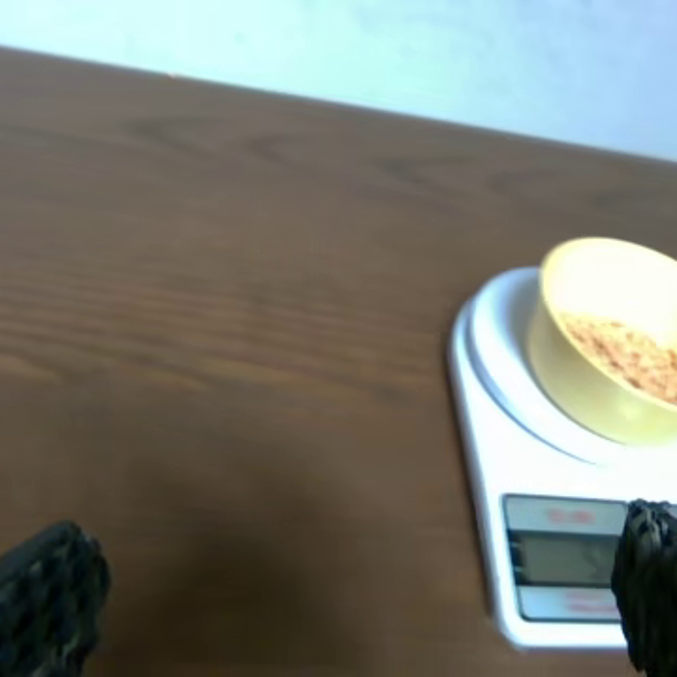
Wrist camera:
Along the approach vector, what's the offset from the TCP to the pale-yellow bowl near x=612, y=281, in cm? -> 25.5 cm
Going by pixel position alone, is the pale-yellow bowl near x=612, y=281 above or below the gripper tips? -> above
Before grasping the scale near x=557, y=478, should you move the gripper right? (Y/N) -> Y
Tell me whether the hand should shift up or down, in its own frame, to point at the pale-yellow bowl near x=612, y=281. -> down
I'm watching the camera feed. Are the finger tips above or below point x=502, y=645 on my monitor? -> above
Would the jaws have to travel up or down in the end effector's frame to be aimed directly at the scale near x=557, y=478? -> down
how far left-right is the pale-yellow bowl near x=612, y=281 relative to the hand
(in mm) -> right by 143 mm
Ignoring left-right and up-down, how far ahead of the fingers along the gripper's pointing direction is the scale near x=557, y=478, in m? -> 0.161 m
